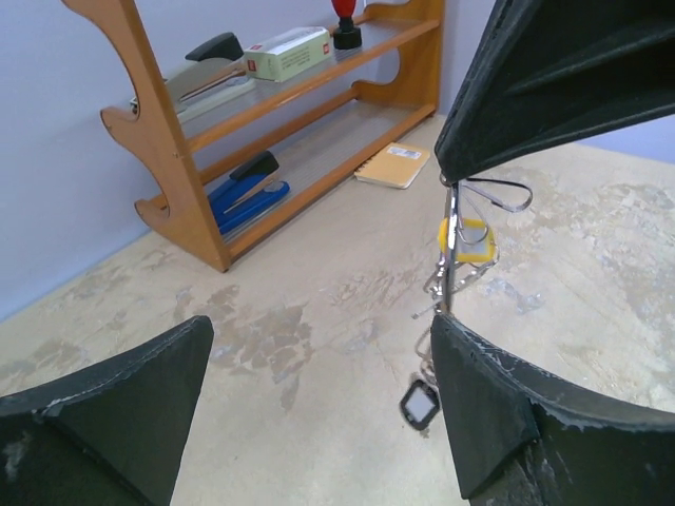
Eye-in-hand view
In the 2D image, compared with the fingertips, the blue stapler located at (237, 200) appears higher.
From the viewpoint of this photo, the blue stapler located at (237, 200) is 533 millimeters away.
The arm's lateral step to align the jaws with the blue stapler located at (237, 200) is 126 millimeters to the left.
